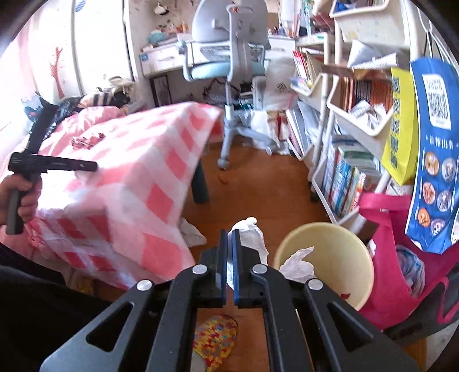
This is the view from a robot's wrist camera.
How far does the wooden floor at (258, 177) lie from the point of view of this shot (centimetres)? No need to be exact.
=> 85 cm
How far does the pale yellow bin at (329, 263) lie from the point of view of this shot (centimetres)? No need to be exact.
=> 33 cm
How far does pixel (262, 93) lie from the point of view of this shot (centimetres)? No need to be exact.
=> 98 cm
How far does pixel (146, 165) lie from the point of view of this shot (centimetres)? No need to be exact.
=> 26 cm
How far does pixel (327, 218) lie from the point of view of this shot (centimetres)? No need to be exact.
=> 63 cm
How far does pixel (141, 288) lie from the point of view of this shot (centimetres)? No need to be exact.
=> 6 cm
